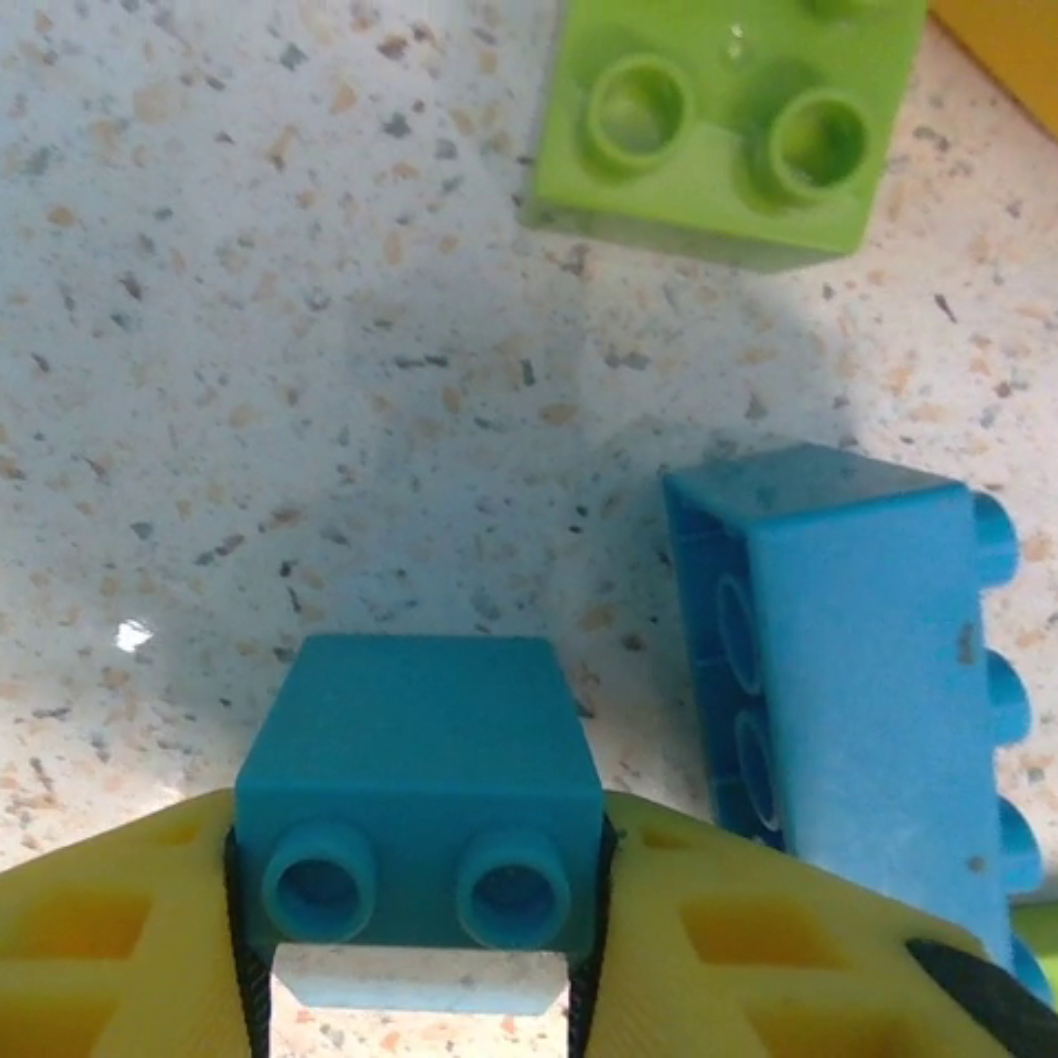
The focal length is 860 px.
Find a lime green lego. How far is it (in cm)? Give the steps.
Position in the image: (732, 120)
Edge pixels: (546, 108), (892, 127)
Size in the image = √((892 − 546)² + (127 − 108)²) = 347 px
Actual size ≈ 3.1 cm
Distance from the camera = focal length × actual size ÷ size in the image = 860 × 3.1 ÷ 347 = 7.7 cm
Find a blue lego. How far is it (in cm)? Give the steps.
Position in the image: (419, 792)
Edge pixels: (236, 797), (602, 794)
Size in the image = √((602 − 236)² + (797 − 794)²) = 366 px
Actual size ≈ 3.2 cm
Distance from the camera = focal length × actual size ÷ size in the image = 860 × 3.2 ÷ 366 = 7.5 cm
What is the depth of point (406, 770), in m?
0.08
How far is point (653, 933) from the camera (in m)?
0.06
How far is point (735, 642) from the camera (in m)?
0.09
